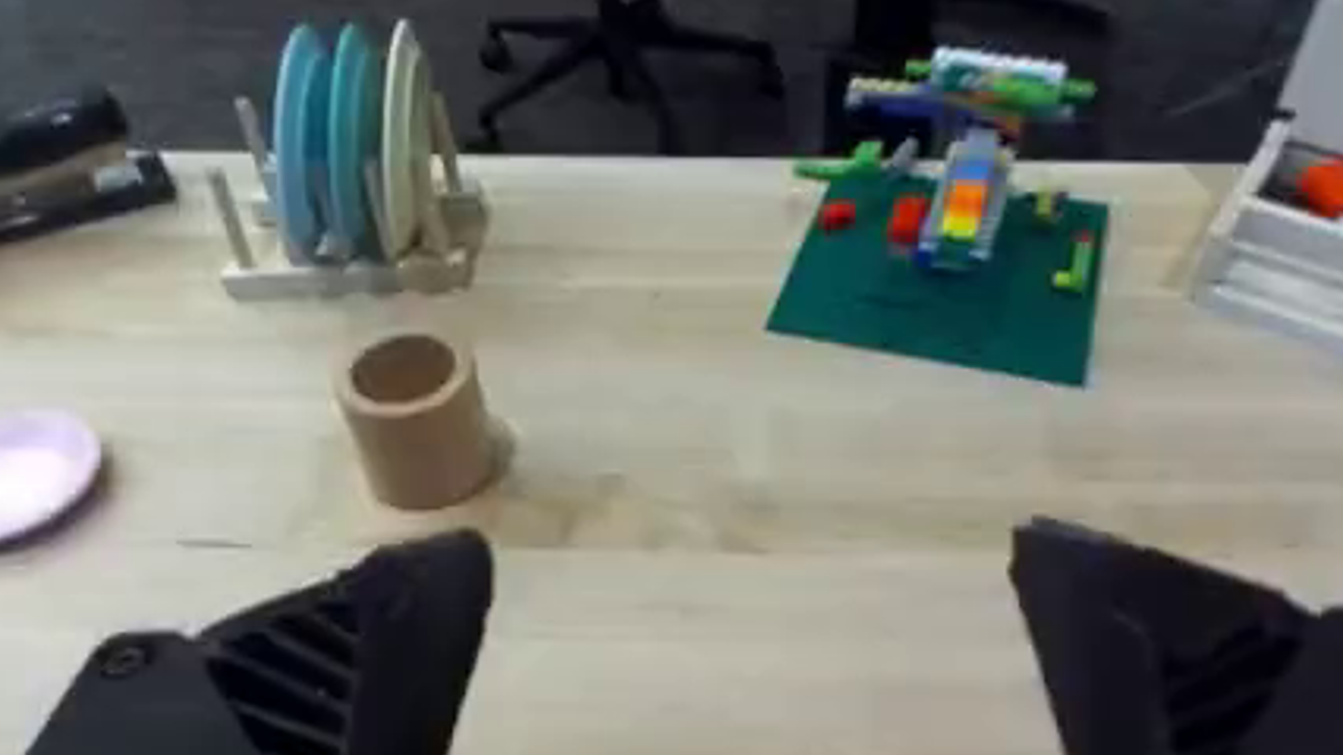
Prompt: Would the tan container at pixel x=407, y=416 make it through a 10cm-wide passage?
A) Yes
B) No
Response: A

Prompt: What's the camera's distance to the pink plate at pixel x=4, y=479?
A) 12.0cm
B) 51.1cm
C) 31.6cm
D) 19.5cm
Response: B

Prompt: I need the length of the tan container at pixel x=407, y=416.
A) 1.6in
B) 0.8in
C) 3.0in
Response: C

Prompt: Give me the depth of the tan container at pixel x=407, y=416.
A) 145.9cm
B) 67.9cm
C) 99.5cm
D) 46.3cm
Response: D

